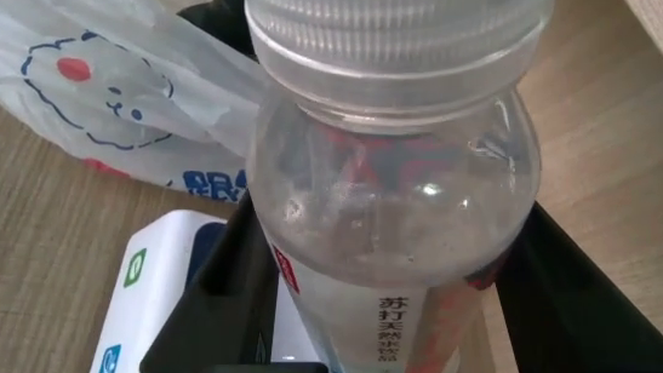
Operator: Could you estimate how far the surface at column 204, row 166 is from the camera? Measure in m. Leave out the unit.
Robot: 0.253
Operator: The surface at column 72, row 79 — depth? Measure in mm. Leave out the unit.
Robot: 193
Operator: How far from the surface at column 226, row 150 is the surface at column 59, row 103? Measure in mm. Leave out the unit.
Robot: 86
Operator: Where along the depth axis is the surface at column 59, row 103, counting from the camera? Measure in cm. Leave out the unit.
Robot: 20.3
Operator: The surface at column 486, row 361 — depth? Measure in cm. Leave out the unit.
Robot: 32.1
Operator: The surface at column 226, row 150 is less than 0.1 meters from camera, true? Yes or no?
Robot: no
